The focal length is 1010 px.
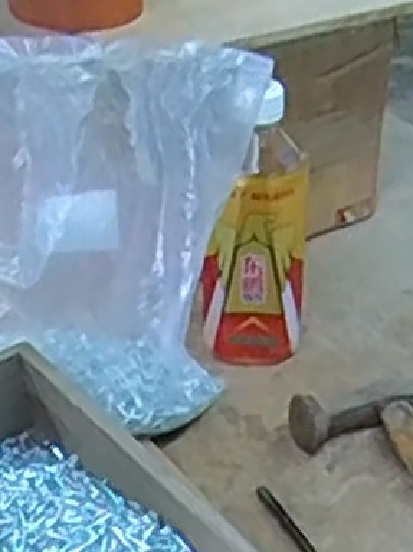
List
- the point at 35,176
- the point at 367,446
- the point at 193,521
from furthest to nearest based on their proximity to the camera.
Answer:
the point at 367,446 > the point at 35,176 > the point at 193,521

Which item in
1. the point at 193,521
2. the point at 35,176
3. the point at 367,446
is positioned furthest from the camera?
the point at 367,446

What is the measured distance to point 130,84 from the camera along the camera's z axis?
545 millimetres

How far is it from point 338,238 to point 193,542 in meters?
0.365

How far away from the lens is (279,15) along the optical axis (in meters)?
0.622

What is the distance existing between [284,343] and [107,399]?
0.129 m

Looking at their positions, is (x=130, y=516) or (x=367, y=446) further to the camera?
(x=367, y=446)

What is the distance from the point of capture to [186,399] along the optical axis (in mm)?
599

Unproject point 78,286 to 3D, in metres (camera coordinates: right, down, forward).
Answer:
(-0.077, 0.007, 0.626)

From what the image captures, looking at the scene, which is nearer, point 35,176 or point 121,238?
point 35,176

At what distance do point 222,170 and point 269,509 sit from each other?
19.0 cm

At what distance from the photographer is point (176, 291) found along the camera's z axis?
0.561 meters

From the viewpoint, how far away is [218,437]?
61.4 cm

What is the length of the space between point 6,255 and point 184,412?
0.450ft

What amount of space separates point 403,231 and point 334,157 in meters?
0.091

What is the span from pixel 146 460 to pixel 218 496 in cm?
8.7

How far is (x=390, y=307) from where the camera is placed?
72.2cm

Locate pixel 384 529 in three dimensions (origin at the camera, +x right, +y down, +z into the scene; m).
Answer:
(0.099, 0.141, 0.548)

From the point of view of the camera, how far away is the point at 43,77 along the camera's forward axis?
0.545 m

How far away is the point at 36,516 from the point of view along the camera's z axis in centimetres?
49.6

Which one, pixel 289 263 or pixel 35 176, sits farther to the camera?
pixel 289 263

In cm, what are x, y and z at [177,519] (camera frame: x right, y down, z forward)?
(-1.4, 11.6, 47.9)

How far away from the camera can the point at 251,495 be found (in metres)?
0.572
